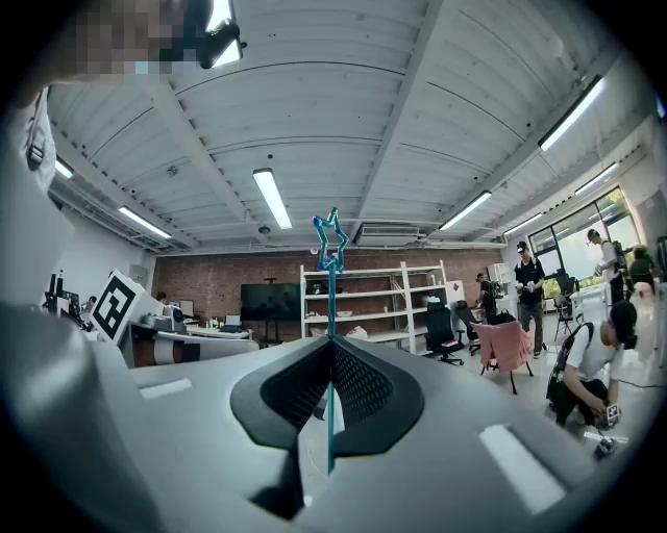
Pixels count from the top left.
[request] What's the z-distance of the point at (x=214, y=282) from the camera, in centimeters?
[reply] approximately 322 cm
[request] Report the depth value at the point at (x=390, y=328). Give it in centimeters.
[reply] approximately 315 cm
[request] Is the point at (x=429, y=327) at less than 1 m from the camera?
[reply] no
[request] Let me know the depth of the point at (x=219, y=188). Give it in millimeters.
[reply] approximately 1702 mm
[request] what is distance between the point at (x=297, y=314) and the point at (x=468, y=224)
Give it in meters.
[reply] approximately 4.55 m
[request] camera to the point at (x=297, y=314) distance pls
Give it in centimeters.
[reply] approximately 276 cm
